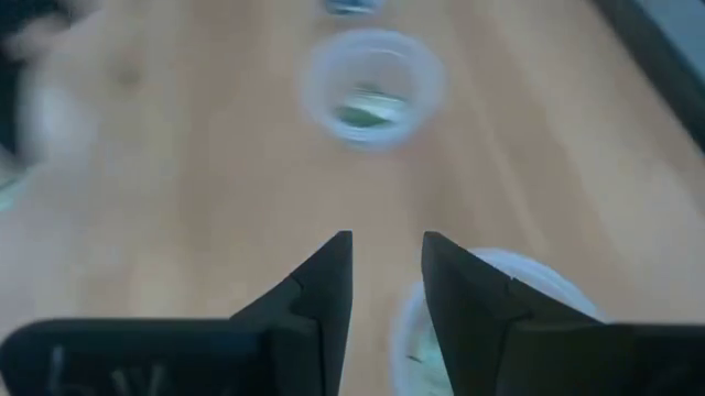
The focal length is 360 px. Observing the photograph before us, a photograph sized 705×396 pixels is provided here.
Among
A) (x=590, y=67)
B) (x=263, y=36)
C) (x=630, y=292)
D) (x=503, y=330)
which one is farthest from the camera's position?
(x=263, y=36)

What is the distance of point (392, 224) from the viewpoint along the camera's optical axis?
0.289 m

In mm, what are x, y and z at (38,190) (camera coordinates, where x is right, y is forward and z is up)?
(-299, 340, 5)

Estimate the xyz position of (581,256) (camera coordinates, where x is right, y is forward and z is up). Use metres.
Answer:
(0.171, 0.263, -0.045)

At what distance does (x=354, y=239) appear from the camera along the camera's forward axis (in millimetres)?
288

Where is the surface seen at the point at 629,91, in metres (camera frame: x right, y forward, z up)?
(0.247, 0.313, 0.093)

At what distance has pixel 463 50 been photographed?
1.159 feet

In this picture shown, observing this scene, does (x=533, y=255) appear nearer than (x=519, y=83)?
Yes

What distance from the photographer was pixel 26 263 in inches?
12.18

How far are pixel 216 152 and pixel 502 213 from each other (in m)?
0.259

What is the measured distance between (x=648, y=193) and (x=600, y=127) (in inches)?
2.58

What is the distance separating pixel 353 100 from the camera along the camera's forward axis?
1.084 ft

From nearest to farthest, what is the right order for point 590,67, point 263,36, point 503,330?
point 503,330 → point 590,67 → point 263,36

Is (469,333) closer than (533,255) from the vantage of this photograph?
Yes

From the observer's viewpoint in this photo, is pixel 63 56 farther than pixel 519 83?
Yes

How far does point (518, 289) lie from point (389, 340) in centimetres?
20.3

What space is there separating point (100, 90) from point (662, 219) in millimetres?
535

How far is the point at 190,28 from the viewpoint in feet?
1.343

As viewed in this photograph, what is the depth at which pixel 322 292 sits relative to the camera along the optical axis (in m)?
0.069

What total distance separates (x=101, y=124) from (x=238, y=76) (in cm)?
14.8

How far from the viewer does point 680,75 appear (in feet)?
0.972

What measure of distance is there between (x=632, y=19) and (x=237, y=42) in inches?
15.38

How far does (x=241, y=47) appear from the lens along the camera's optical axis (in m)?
0.388
